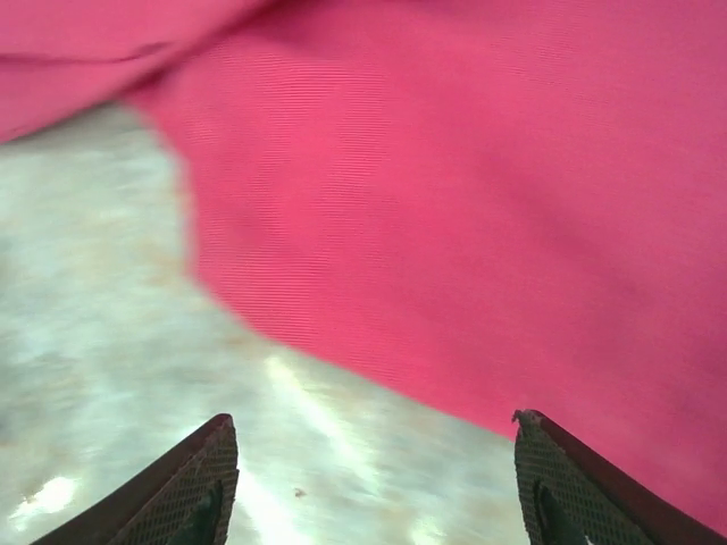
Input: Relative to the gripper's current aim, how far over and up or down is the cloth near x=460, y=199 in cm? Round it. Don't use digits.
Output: Right: four centimetres, up: two centimetres.
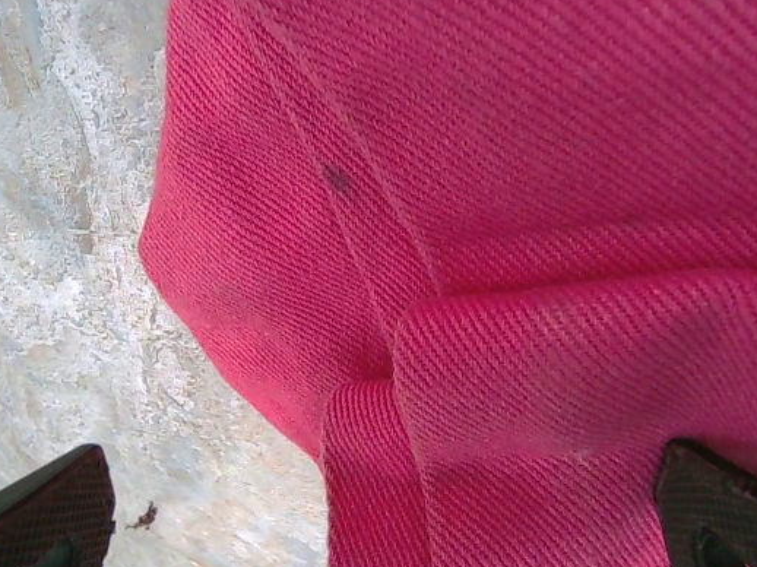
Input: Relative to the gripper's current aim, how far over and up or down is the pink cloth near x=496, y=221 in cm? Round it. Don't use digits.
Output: Right: two centimetres, up: four centimetres.
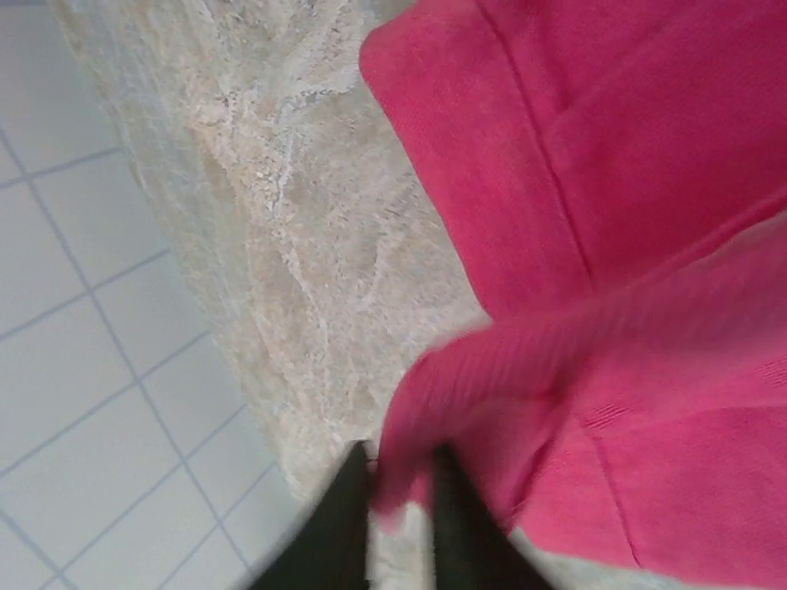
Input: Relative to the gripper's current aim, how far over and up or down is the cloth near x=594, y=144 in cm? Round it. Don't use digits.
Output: Right: five centimetres, up: five centimetres.
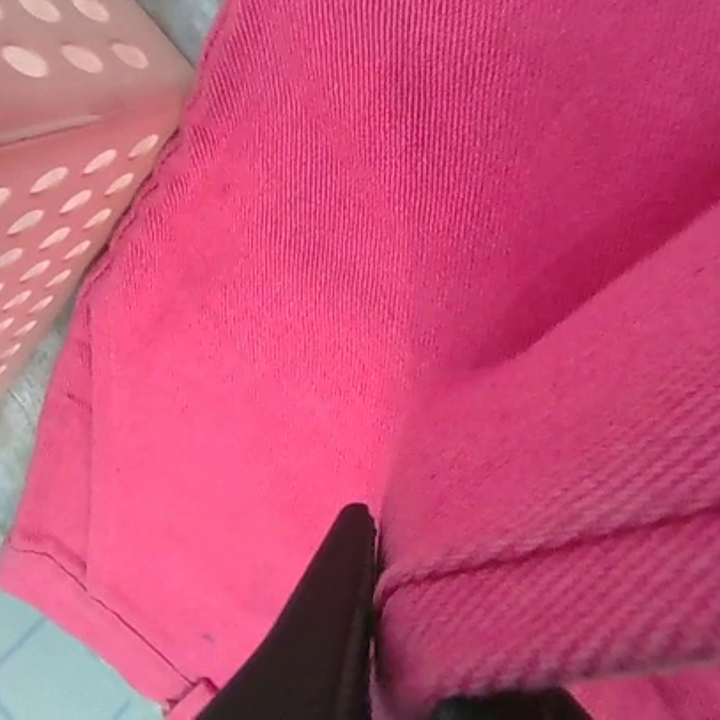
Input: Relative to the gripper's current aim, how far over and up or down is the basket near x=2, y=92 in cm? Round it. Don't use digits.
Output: Left: seven centimetres, up: five centimetres.
